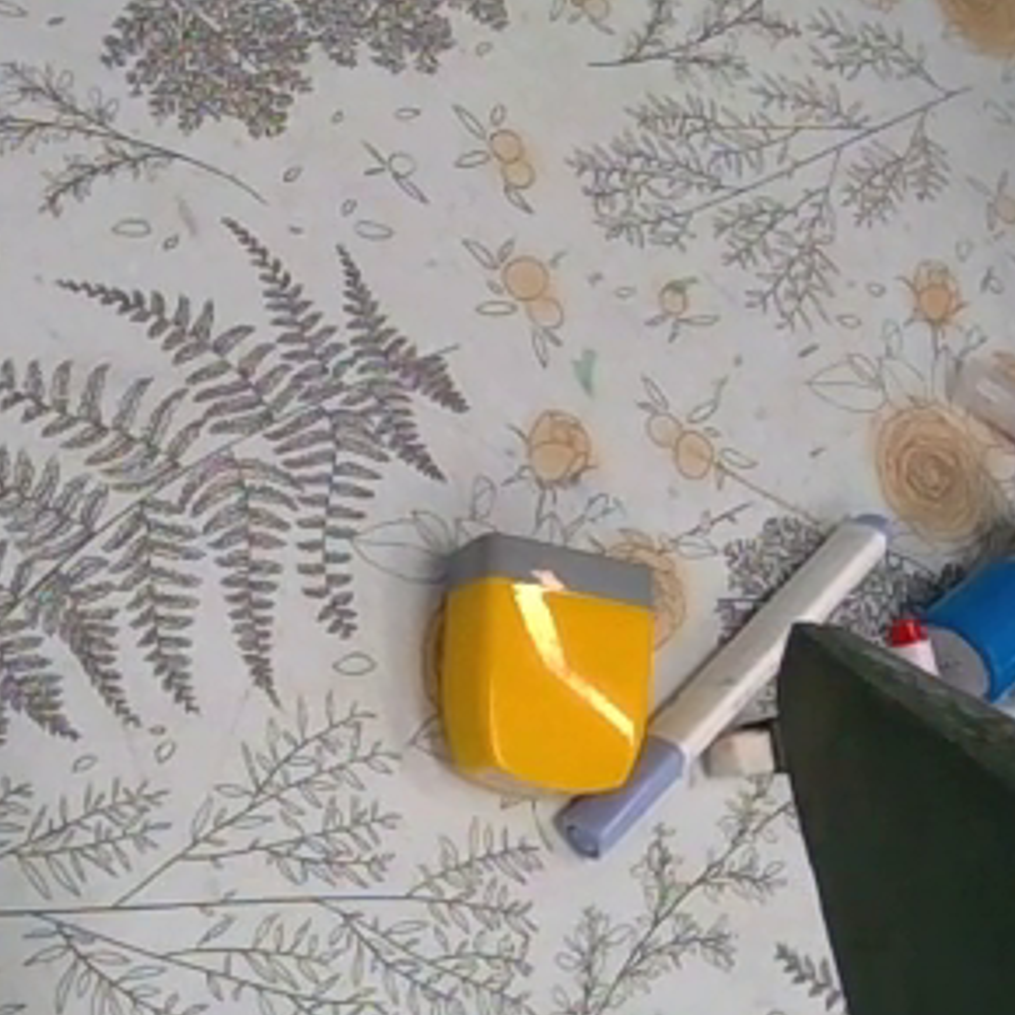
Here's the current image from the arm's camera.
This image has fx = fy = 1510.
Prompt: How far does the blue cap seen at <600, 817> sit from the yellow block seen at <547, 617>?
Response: ~4.7 cm.

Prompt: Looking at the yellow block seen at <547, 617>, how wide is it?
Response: ~4.5 cm.

